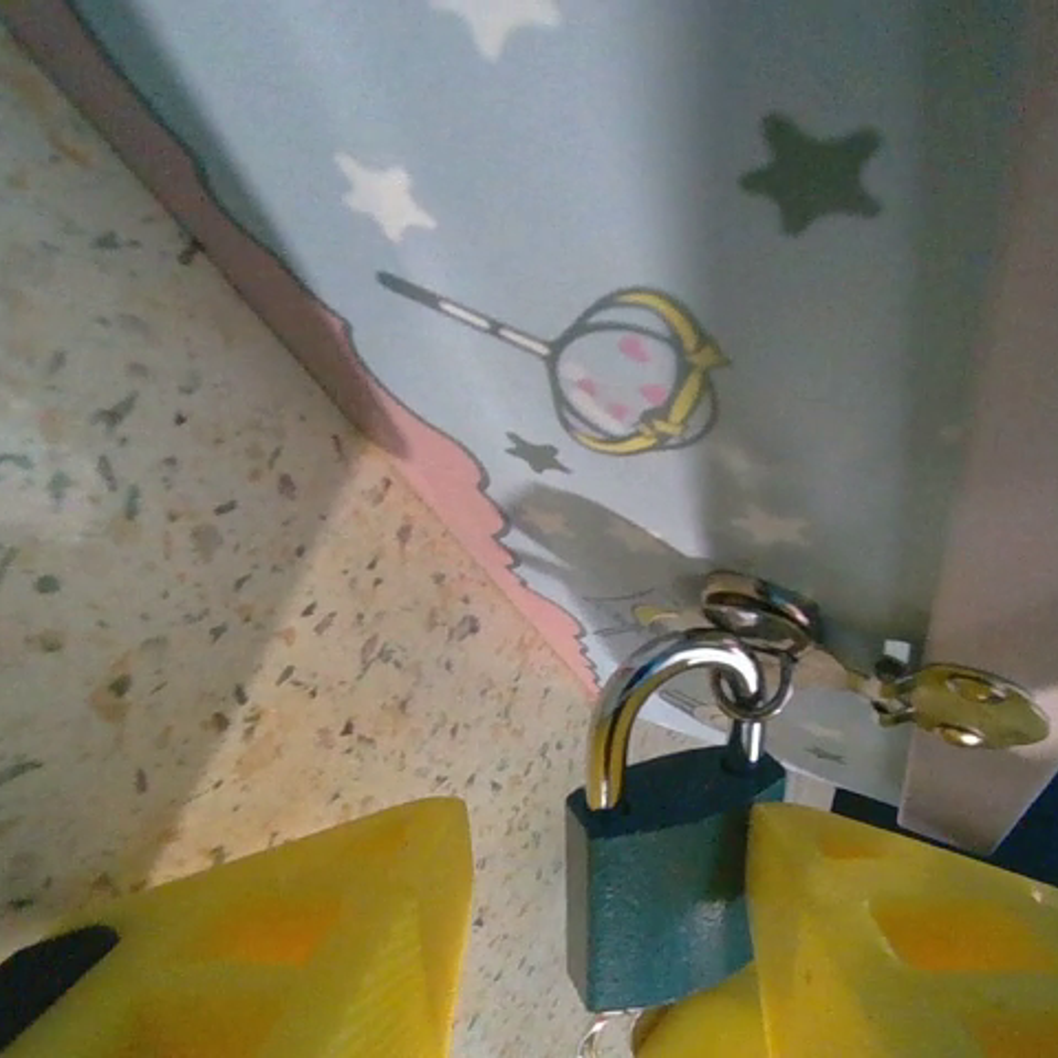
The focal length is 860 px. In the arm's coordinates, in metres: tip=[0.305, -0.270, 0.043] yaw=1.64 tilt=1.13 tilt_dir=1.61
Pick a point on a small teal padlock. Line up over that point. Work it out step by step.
Small teal padlock: at (662, 893)
Where the gripper would land: (606, 843)
Offset right in the image: about 0.000 m
Offset up in the image: about -0.004 m
Image right, in the arm's axes = (cos(yaw), sin(yaw)) = (cos(1.64), sin(1.64)) = (-0.069, 0.998)
Image up, in the arm's axes = (-sin(yaw), cos(yaw)) = (-0.998, -0.069)
Move = offset right * image right + offset up * image up = 0.000 * (-0.069, 0.998) + (-0.004) * (-0.998, -0.069) = (0.004, 0.000) m
Target = tip + move = (0.305, -0.270) + (0.004, 0.000) = (0.309, -0.270) m
Distance to move = sqrt(0.004^2 + 0.000^2) = 0.004 m
Lined up before moving (within 0.02 m)? 0.004 < 0.02, so yes
